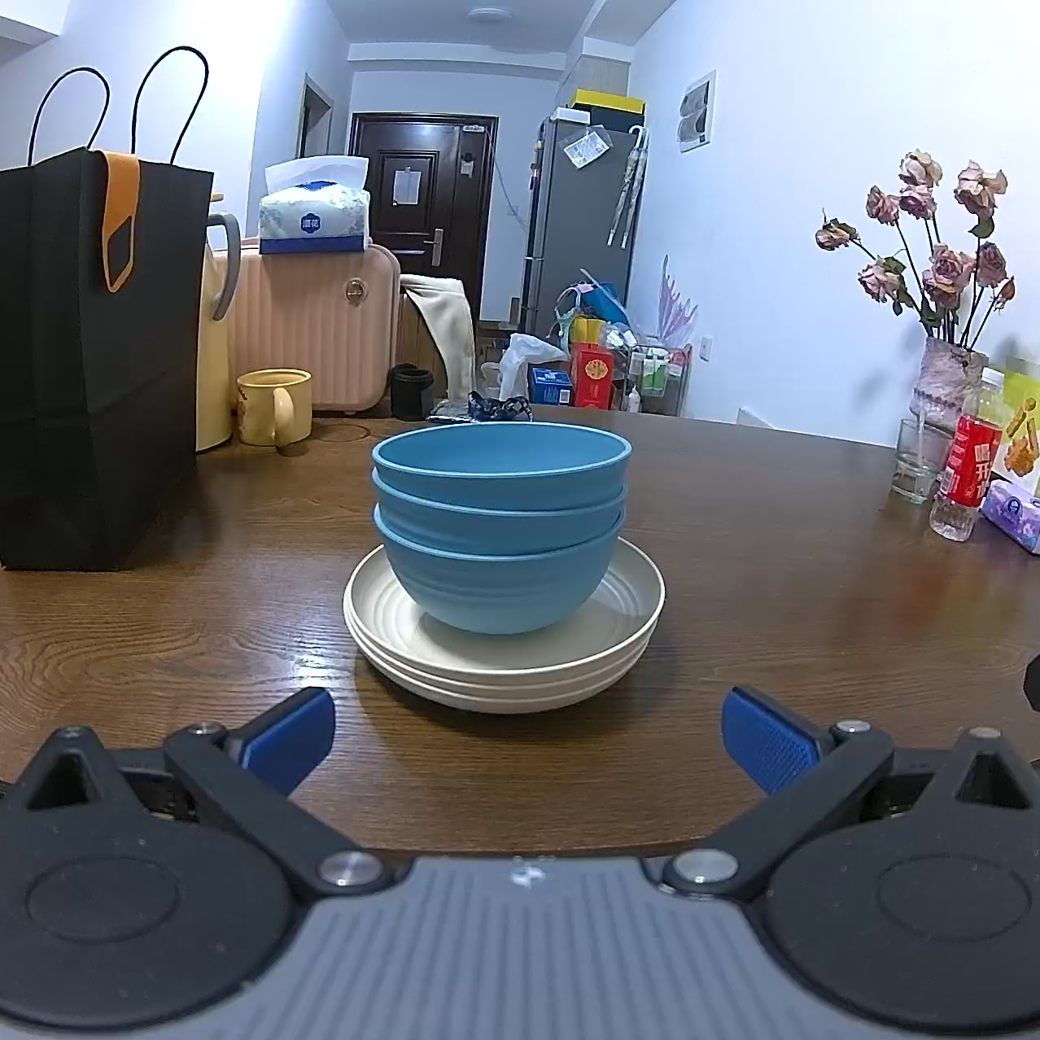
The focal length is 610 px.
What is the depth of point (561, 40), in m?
3.406
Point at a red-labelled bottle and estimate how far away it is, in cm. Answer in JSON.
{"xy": [983, 417], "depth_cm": 59.7}
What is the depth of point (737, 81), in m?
1.718
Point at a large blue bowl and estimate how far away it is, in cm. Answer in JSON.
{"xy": [468, 530], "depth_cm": 29.8}
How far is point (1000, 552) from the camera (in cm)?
64.3
